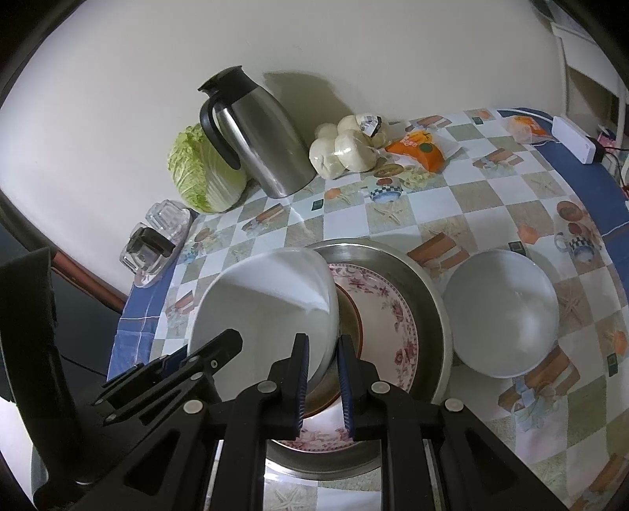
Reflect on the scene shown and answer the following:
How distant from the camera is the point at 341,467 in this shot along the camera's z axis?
0.14 metres

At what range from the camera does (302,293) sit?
178mm

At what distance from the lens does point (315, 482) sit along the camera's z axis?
0.18 metres

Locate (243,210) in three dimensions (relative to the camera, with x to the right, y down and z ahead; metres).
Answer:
(-0.163, -0.146, 0.495)

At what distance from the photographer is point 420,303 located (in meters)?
0.19

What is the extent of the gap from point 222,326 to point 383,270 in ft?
0.49

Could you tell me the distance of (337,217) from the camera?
1.167 ft

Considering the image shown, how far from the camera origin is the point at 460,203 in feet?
0.91

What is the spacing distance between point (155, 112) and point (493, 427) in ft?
2.65

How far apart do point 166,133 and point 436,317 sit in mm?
671

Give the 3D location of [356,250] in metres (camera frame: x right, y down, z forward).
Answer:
(0.039, -0.028, 0.245)

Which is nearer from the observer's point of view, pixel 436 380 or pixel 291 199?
pixel 436 380

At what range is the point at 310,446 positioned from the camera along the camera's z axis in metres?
0.16

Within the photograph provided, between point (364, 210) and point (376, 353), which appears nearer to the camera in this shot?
point (376, 353)

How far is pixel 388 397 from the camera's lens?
0.07m

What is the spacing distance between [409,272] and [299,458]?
185 millimetres

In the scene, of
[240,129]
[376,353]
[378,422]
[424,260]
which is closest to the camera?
[378,422]
